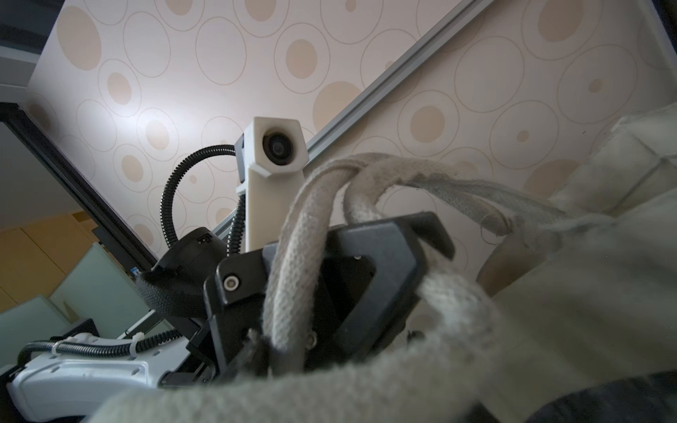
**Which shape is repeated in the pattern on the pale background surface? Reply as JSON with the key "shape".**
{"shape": "circle"}

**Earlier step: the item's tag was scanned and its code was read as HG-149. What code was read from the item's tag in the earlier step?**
The code read from the tag was HG-149.

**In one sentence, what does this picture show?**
A dark robotic gripper is tangled with or holding cream-coloured woven straps beside some pale fabric, with a circle-patterned surface behind it.

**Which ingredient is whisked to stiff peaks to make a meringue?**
Egg whites are whisked to stiff peaks to make a meringue.

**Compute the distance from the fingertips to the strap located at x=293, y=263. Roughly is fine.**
Roughly 4 cm

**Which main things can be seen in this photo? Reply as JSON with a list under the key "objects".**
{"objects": ["dark gripper", "cream woven straps", "pale fabric", "white housing with a lens", "black corrugated tubes", "white robot arm part", "patterned surface"]}

